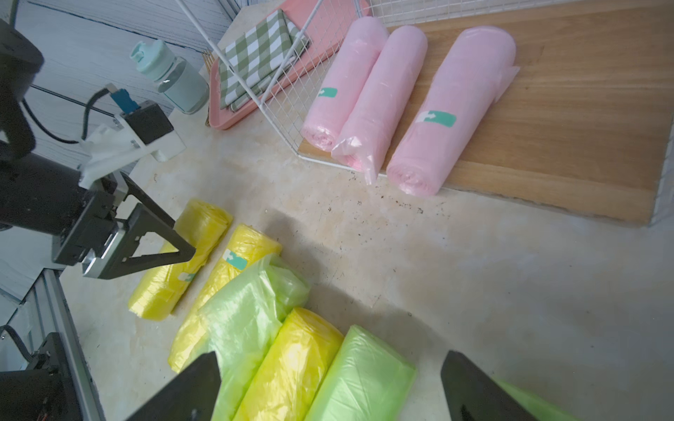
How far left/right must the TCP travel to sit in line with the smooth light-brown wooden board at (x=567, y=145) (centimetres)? Right by 16.9 centimetres
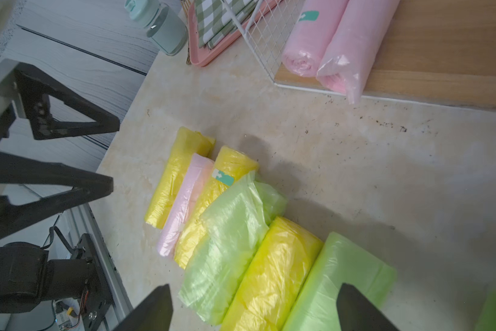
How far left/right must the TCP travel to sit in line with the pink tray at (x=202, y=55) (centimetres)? Left by 11.0 centimetres
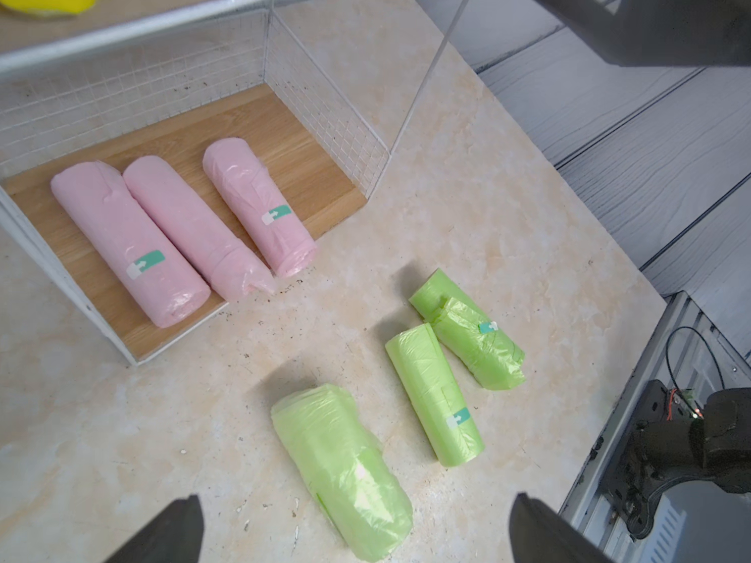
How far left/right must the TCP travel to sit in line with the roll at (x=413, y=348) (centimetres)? Right by 6.6 centimetres
